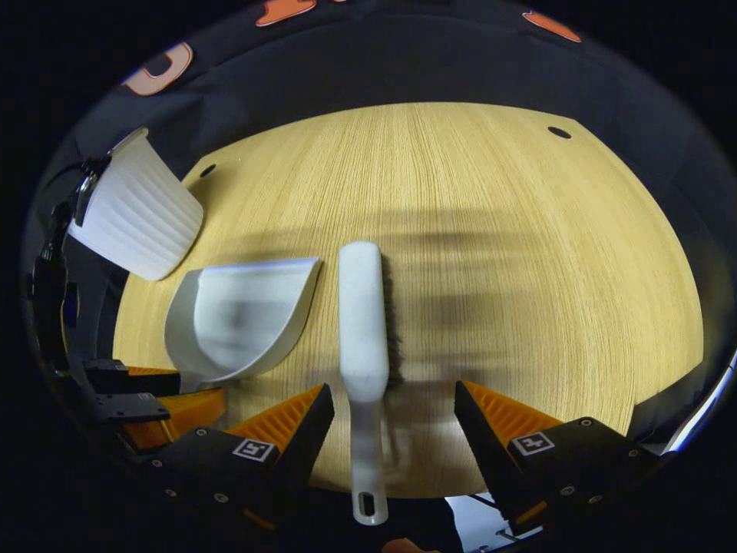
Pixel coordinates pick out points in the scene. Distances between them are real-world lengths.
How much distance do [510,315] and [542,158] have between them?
243 millimetres

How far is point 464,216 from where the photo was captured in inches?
7.84

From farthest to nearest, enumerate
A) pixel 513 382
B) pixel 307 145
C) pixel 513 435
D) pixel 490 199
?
pixel 307 145 → pixel 490 199 → pixel 513 382 → pixel 513 435

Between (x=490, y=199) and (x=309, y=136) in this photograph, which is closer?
(x=490, y=199)

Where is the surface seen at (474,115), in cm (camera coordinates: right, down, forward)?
(16.2, -29.4, 28.5)

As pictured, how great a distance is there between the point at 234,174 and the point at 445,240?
1.088 ft

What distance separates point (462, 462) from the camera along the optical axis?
0.116 metres

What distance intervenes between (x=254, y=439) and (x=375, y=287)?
121 mm

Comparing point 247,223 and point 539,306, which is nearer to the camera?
point 539,306

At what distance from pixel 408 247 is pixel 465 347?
0.099 metres

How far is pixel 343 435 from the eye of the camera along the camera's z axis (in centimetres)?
14.2

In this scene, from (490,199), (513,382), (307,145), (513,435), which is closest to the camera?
(513,435)

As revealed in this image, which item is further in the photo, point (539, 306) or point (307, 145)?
point (307, 145)

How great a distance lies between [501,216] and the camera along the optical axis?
193 mm

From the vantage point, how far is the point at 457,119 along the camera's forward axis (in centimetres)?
28.1

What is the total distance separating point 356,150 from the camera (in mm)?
269

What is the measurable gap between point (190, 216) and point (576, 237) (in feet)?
1.476

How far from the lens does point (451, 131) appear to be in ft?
0.867

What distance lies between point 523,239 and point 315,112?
45.0 centimetres

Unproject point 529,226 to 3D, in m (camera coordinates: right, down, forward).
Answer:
(0.144, -0.052, 0.184)

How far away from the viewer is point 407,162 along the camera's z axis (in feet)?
0.797

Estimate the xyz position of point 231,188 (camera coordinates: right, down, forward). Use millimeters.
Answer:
(-198, -143, 293)

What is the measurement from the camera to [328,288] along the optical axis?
19.4 cm
